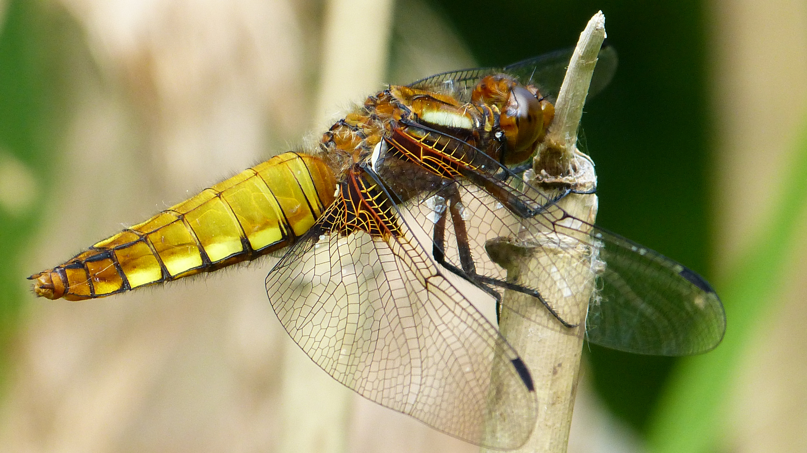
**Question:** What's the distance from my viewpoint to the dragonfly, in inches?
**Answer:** Depth: 1.8 inches.

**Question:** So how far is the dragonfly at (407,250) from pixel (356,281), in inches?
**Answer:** Roughly 0.2 inches in a straight line.

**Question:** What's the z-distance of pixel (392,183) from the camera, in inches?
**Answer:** Depth: 1.9 inches.

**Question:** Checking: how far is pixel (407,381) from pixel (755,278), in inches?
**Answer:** Best guess: 0.9 inches.

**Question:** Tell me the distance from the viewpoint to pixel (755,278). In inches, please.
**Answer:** 1.5 inches from the camera.

